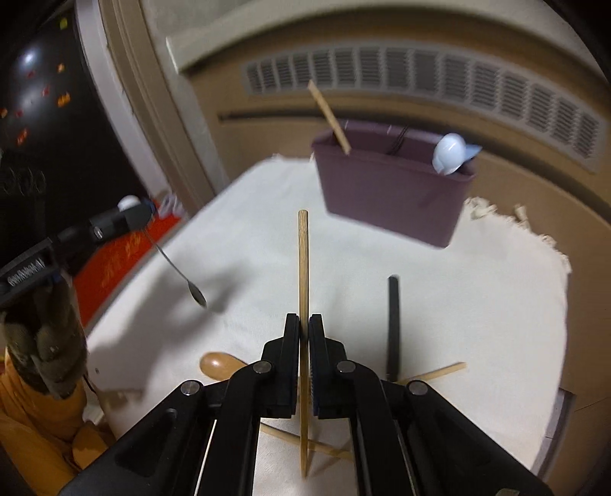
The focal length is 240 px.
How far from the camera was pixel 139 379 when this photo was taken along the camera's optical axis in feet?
0.681

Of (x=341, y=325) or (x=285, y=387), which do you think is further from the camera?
(x=341, y=325)

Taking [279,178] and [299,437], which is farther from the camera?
[279,178]

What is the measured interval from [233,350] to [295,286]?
9.6cm

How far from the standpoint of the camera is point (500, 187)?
229mm

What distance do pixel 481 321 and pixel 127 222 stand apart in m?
0.313

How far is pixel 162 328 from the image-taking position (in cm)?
25.1

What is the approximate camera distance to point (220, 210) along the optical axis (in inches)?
15.11

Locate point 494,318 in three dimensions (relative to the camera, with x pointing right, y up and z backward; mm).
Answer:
(200, -62, -184)

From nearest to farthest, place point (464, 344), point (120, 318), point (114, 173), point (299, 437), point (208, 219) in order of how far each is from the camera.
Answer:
point (299, 437) < point (464, 344) < point (120, 318) < point (208, 219) < point (114, 173)

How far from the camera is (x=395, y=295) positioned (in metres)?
0.229

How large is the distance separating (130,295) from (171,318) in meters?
0.117

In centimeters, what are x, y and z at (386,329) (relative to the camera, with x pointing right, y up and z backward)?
(7.8, -6.6, -21.0)

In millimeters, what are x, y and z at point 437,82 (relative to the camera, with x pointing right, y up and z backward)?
(160, 213, -190)

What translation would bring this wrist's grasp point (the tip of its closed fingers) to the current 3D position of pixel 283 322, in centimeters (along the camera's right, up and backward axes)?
(-2.4, -2.8, -10.5)

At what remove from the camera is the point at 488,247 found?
0.237 meters

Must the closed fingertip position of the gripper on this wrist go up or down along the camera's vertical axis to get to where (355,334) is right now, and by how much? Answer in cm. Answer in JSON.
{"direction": "down", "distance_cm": 3.5}

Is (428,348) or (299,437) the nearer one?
(299,437)

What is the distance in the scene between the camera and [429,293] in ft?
0.728

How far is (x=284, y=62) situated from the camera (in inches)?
11.10

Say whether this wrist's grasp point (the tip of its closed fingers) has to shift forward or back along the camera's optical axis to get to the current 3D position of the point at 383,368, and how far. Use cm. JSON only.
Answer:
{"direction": "forward", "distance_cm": 5.7}

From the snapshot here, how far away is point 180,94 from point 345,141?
0.459 m

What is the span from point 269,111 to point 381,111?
8.92 inches

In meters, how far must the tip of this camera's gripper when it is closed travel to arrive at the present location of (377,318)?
0.115

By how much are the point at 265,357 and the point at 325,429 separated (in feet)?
0.427

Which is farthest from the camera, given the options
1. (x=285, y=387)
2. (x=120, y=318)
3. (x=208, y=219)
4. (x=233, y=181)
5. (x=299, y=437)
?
(x=233, y=181)

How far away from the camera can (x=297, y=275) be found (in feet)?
0.882
